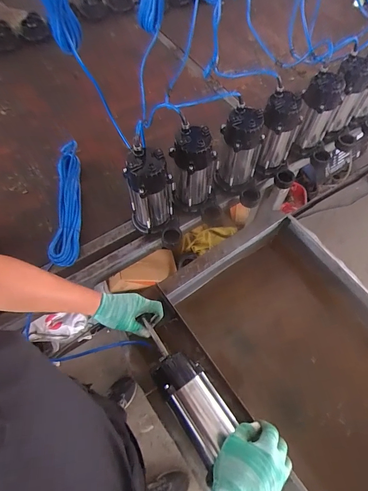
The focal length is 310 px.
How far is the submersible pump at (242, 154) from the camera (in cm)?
83.4
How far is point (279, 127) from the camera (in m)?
0.818
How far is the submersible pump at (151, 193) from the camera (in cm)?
76.6
